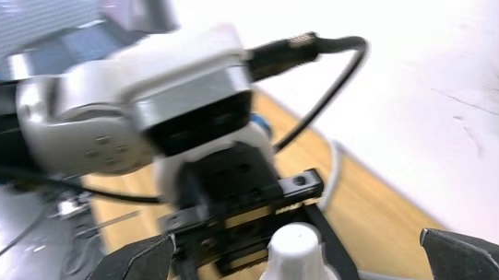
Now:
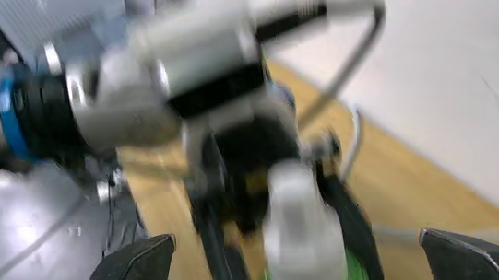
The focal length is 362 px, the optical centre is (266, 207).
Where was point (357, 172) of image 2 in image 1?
[338, 207]
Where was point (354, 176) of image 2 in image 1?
[335, 211]
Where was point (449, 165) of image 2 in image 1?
[429, 205]
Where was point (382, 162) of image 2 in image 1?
[362, 199]
